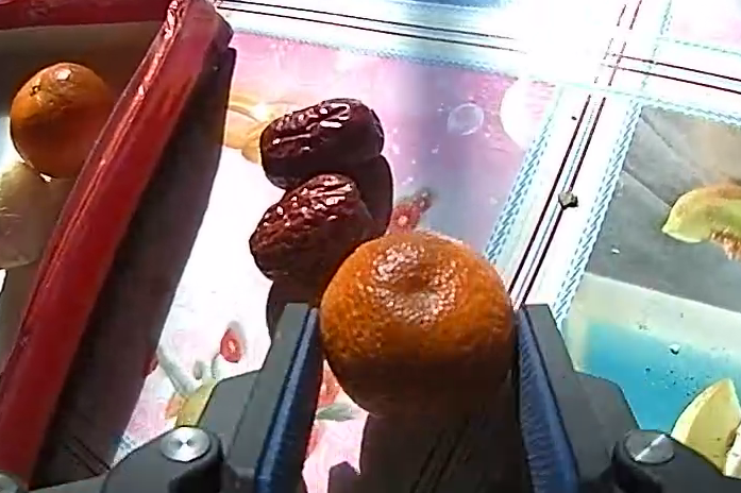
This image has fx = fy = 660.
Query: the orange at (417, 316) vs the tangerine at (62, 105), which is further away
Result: The tangerine
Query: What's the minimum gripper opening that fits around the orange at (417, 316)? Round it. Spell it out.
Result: Three centimetres
